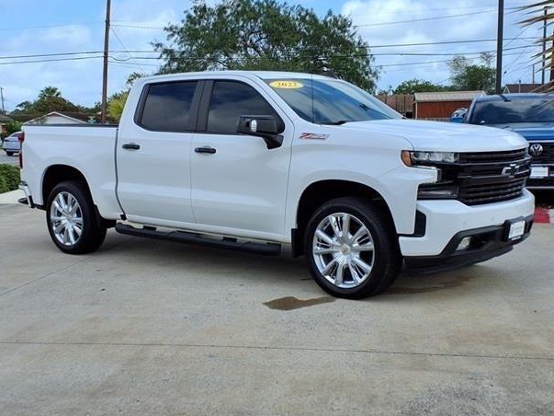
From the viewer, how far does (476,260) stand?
5052 mm

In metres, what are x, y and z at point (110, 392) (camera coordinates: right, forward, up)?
(-1.02, 3.78, -1.13)

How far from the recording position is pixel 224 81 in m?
6.09

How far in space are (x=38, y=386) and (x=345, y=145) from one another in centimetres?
290

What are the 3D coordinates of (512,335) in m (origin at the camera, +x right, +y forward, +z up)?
(1.64, 4.29, -0.89)

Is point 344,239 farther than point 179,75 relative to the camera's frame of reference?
No

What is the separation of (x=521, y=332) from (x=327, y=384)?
1588 millimetres

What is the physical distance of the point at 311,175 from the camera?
526 centimetres

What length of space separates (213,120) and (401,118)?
1912 millimetres

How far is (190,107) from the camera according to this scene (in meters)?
6.25

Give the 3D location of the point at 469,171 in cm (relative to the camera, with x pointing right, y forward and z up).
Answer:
(150, 477, 28)

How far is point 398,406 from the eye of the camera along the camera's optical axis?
336cm

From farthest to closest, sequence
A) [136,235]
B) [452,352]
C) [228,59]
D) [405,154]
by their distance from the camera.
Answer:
[228,59], [136,235], [405,154], [452,352]

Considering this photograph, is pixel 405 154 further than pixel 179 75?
No

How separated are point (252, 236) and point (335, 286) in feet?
3.37

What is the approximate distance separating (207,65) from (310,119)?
38.9m

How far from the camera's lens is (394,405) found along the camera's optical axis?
3.37m

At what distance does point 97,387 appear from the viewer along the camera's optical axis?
12.7 ft

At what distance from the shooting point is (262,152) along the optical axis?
18.3 ft

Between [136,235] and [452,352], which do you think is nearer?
[452,352]

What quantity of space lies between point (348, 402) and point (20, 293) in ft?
12.9

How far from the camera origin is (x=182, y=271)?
21.4 ft

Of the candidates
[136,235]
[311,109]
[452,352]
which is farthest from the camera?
[136,235]
